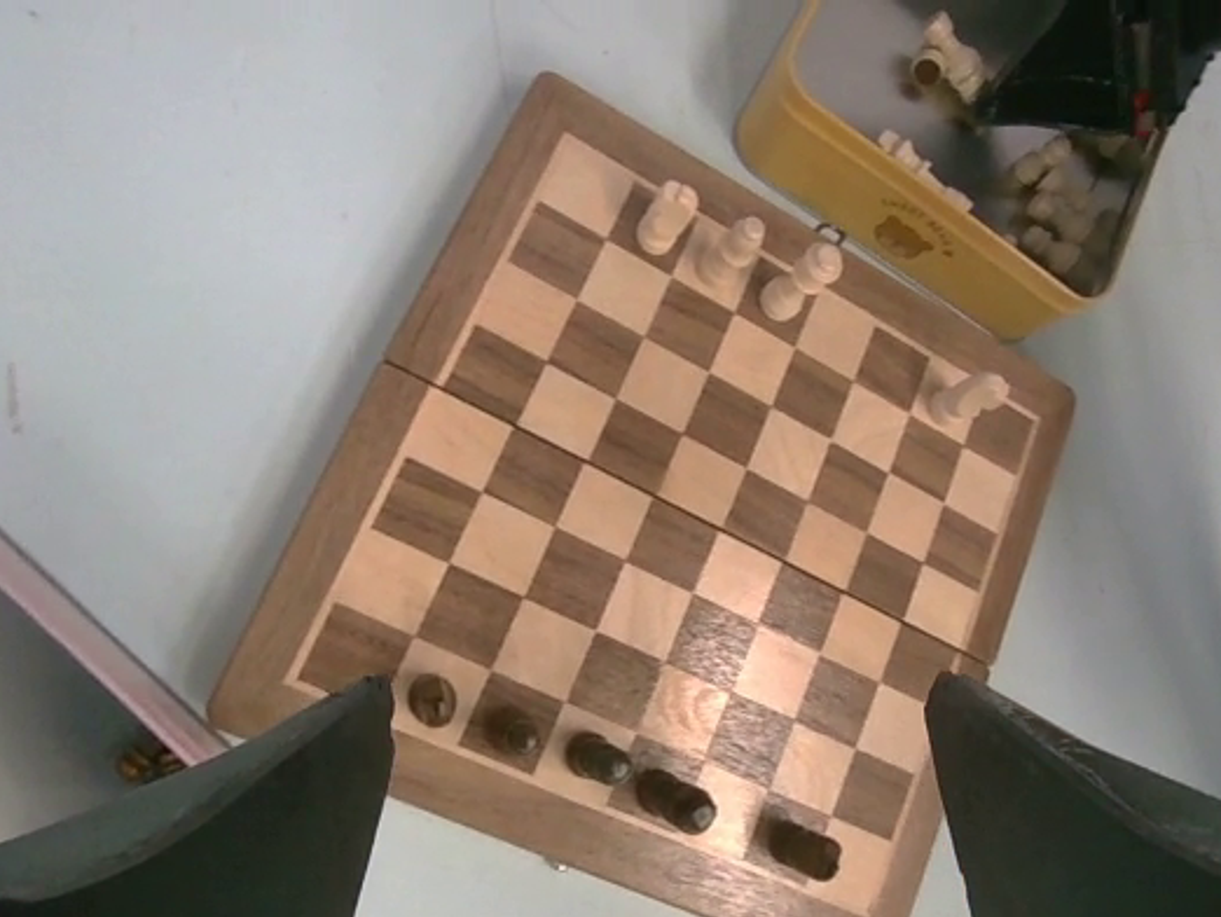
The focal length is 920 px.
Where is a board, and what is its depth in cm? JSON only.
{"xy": [674, 525], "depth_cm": 36.4}
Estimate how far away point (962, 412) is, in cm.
39.2
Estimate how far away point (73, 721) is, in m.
0.309
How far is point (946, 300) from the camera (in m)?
0.441
